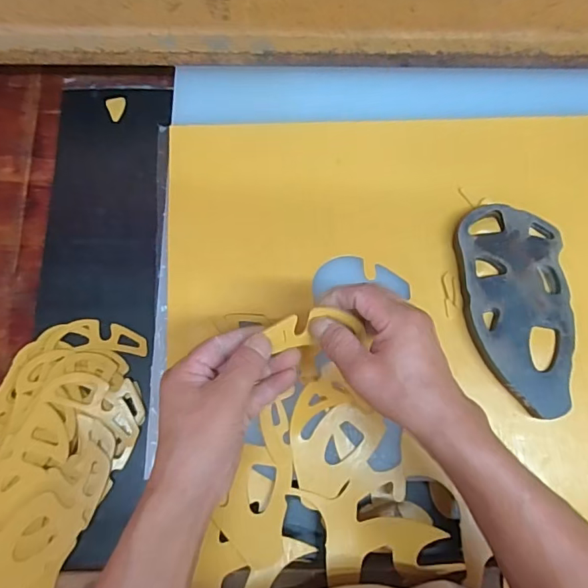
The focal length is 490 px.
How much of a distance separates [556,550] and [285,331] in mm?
243

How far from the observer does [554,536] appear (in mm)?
326

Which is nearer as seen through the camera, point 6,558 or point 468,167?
point 6,558

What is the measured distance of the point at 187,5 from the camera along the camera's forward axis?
0.511 m

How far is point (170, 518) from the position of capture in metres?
0.332

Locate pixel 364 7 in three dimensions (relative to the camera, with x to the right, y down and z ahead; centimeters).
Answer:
(7.5, -30.4, 51.5)

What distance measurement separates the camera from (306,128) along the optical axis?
579mm

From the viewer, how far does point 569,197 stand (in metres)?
0.559

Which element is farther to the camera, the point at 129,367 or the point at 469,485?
the point at 129,367

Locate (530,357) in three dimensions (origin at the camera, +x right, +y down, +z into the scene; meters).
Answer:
(0.247, 0.067, 0.508)

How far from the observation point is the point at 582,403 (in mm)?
518

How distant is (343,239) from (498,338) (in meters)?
0.198

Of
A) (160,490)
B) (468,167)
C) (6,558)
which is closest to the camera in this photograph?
(160,490)

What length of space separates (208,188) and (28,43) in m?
0.247

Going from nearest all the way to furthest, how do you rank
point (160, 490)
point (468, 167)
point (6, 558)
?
point (160, 490) → point (6, 558) → point (468, 167)

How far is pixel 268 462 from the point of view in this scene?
492 mm

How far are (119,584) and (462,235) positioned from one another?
0.445m

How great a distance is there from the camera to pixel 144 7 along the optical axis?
51.4 cm

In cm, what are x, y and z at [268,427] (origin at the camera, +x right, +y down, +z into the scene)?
(-2.6, 13.7, 50.1)

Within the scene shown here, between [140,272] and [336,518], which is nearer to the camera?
[336,518]

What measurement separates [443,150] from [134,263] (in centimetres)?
38.4

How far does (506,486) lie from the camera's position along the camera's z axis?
13.22 inches

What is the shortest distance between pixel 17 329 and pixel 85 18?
352 mm
